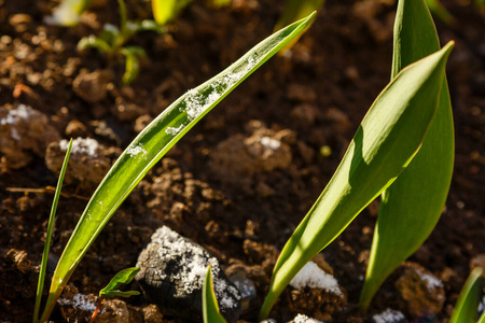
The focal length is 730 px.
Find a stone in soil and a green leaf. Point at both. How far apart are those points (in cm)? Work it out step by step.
Stone in soil: pixel (420, 291), depth ≈ 32.7 cm
Green leaf: pixel (118, 282), depth ≈ 27.3 cm
Gap in the image plane ≈ 12.7 cm
Depth gap = 32.7 - 27.3 = 5.4 cm
Straight-line distance = √(gap in the image plane² + depth gap²) = √(12.7² + 5.4²) = 13.8 cm
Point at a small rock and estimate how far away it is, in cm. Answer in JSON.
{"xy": [250, 155], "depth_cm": 37.1}
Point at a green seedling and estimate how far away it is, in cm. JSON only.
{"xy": [365, 165], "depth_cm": 25.2}
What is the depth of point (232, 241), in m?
0.333
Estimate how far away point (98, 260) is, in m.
0.305
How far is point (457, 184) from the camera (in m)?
0.405
